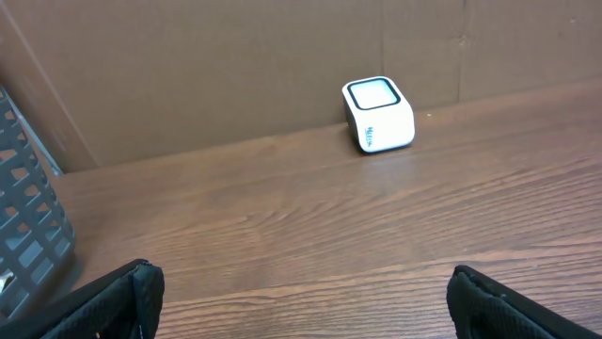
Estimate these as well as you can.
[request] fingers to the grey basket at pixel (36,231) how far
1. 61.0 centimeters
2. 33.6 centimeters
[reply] 2
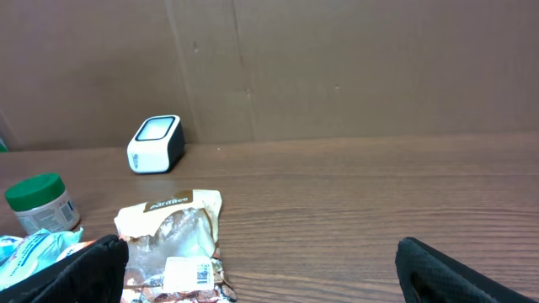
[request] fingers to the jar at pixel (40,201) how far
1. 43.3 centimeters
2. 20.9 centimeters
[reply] 1
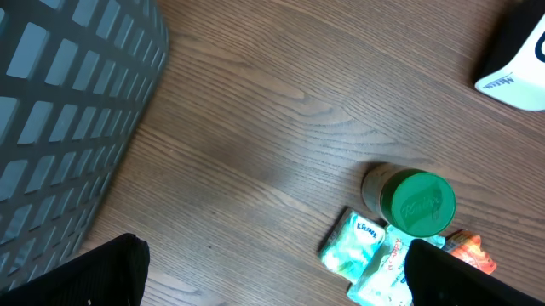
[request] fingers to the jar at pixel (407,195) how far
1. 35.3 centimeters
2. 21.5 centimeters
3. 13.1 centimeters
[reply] 2
